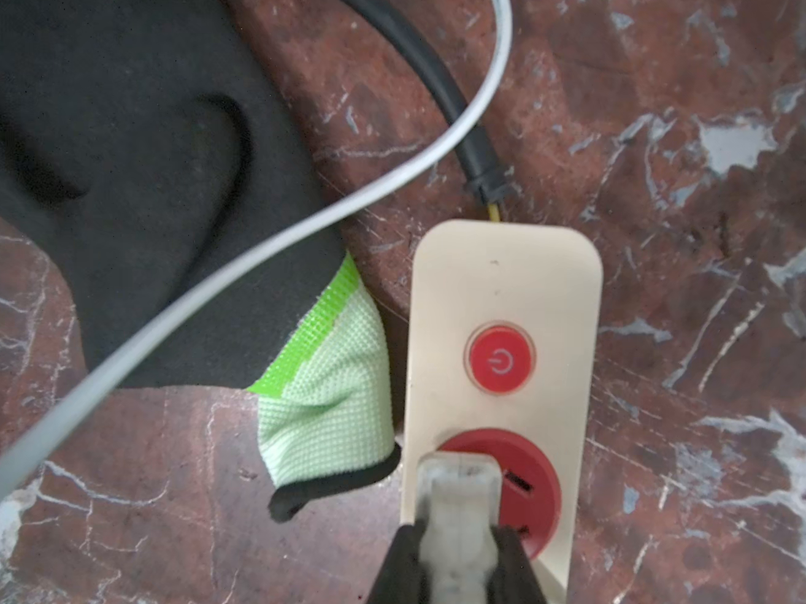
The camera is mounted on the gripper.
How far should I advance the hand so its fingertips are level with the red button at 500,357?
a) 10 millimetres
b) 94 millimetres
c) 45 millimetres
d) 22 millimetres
d

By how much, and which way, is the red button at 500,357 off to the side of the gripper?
Right 11 millimetres

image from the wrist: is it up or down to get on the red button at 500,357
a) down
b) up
b

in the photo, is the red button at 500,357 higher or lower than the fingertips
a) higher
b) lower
a

